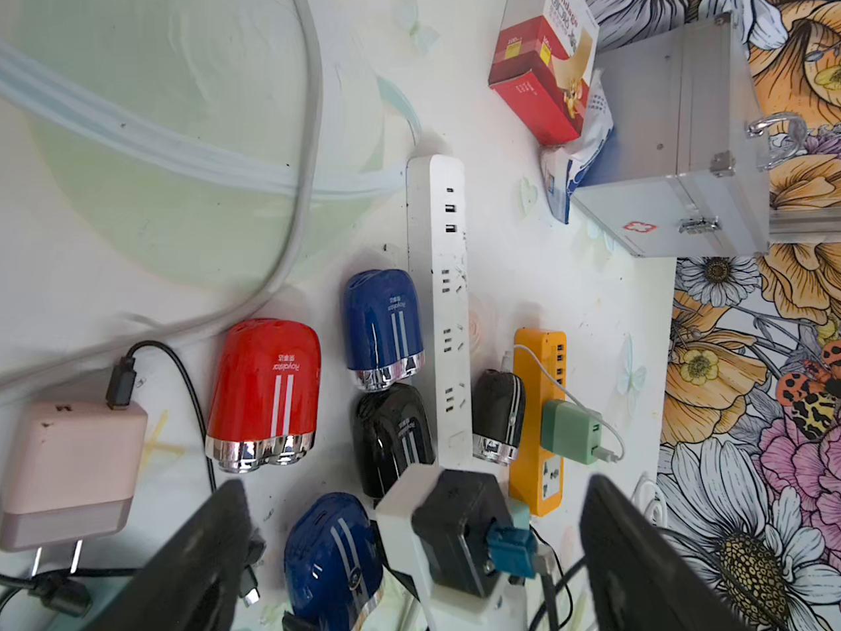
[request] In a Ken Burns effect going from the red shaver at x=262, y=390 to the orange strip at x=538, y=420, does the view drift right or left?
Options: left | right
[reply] right
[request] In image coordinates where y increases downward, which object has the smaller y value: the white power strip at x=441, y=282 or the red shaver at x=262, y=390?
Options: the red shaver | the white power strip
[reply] the white power strip
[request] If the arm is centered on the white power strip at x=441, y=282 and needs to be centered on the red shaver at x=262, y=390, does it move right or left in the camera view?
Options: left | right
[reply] left
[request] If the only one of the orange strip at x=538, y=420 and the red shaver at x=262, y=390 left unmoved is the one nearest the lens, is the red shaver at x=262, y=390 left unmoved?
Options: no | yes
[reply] yes
